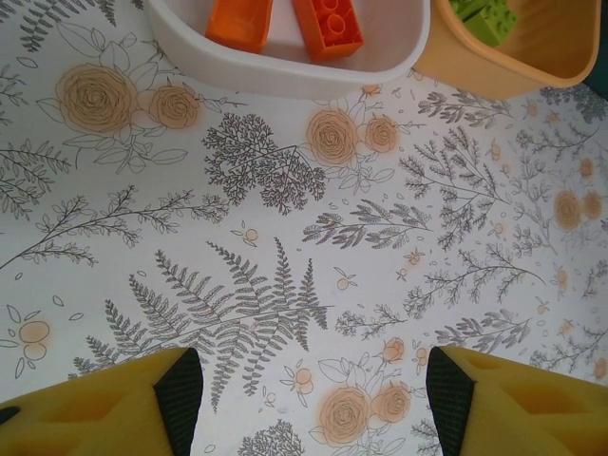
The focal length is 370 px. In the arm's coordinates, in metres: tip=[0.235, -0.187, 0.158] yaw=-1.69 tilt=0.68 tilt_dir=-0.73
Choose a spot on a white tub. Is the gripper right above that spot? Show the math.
White tub: at (395, 26)
Where the gripper would land: (214, 305)
Error right in the image ≈ 0.107 m
Error up in the image ≈ 0.178 m
Image right, in the arm's axes = (cos(yaw), sin(yaw)) = (cos(-1.69), sin(-1.69)) = (-0.119, -0.993)
Image up, in the arm's axes = (-sin(yaw), cos(yaw)) = (0.993, -0.119)
Move = error right × image right + error up × image up = 0.107 × (-0.119, -0.993) + 0.178 × (0.993, -0.119) = (0.164, -0.127) m
New position = tip + move = (0.235, -0.187) + (0.164, -0.127) = (0.399, -0.314) m
Length of the move = √(0.164² + (-0.127)²) = 0.207 m
Lined up (within 0.02 m)? 0.207 ≥ 0.02, so no
